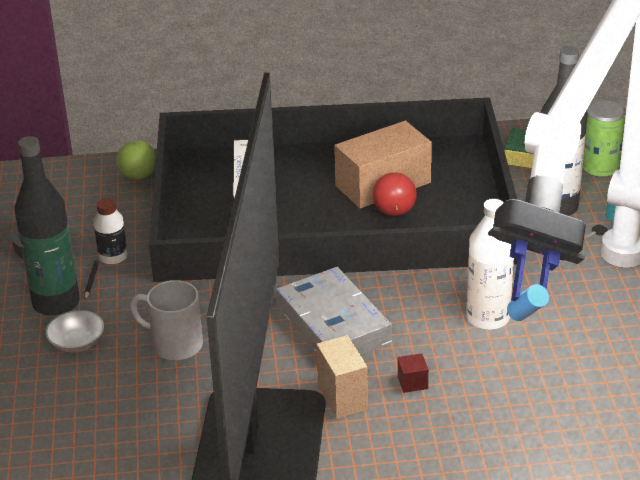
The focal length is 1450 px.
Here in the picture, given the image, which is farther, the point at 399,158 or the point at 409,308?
the point at 399,158

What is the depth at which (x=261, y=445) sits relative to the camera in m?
2.035

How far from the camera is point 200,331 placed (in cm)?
220.6

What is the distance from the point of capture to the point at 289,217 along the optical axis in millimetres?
2483

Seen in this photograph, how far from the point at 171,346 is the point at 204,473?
256mm

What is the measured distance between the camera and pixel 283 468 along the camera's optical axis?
1998 mm

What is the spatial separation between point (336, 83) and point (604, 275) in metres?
1.990

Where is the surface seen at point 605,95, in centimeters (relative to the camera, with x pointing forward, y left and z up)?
(412.5, -81.0, 41.0)

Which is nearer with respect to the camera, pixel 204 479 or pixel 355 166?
pixel 204 479

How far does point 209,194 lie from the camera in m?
2.545

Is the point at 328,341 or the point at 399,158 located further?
the point at 399,158

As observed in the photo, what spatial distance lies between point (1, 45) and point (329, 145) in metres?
1.297

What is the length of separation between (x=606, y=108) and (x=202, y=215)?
0.721 m

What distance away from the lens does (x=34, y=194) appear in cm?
217.3

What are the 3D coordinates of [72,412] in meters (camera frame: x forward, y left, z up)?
(2.114, 0.360, -0.251)

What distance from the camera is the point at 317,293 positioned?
2.257 meters

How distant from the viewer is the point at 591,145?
2.529 m
